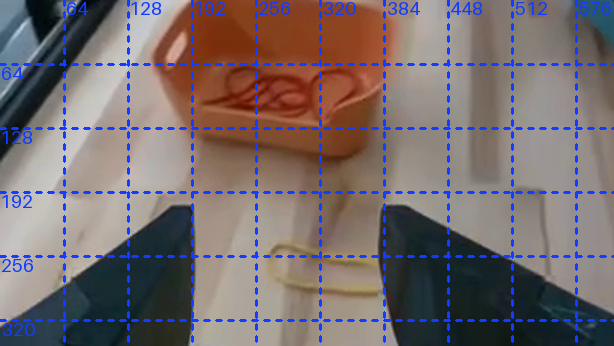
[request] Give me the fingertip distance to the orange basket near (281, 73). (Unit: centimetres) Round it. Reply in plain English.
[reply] My estimate: 35 centimeters.
